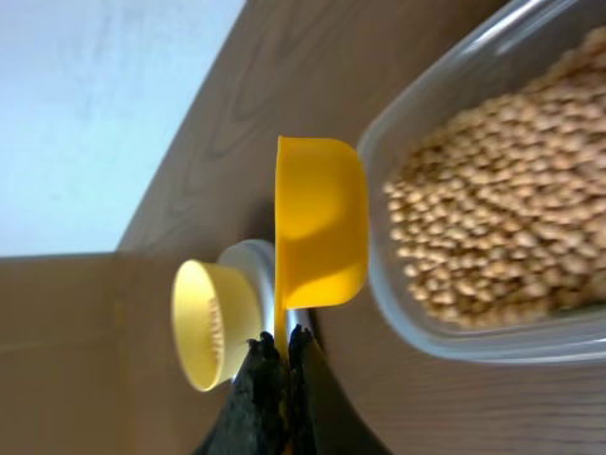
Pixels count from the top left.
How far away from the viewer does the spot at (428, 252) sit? 8.1 in.
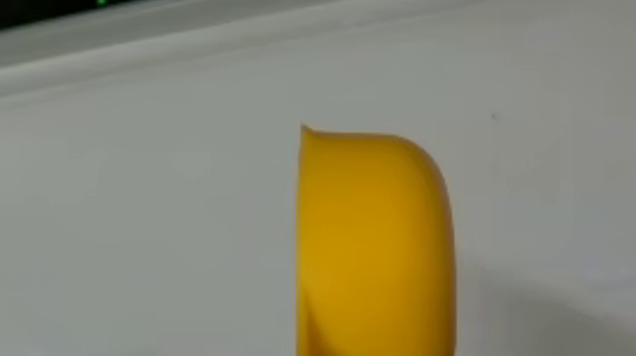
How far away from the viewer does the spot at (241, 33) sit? 16.8 in.
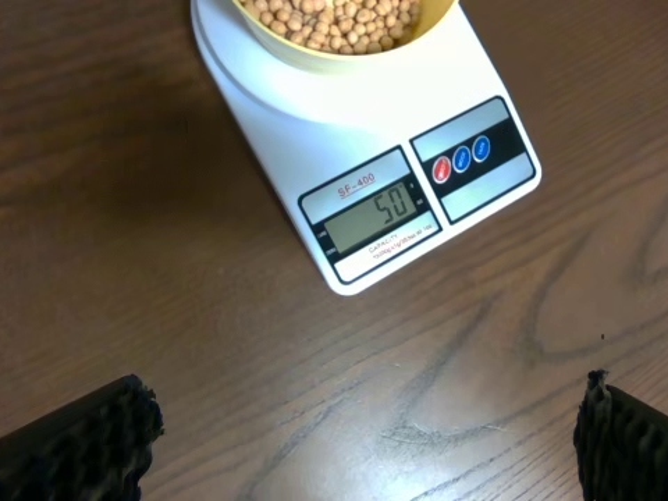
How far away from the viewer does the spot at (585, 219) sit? 11.3 in.
